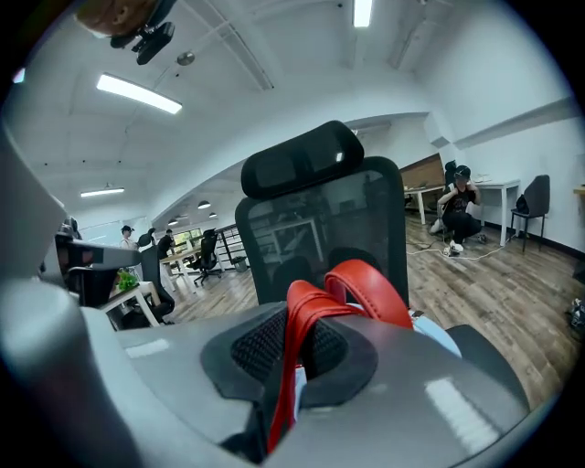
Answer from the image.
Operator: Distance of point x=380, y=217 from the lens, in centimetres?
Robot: 29.6 centimetres
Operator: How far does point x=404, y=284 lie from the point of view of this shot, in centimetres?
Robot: 26.3 centimetres
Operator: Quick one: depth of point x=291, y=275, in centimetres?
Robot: 37.6 centimetres
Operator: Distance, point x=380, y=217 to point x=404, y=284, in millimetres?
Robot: 173 millimetres
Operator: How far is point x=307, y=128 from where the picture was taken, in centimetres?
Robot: 202.2 centimetres
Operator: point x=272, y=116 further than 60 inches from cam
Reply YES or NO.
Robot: YES
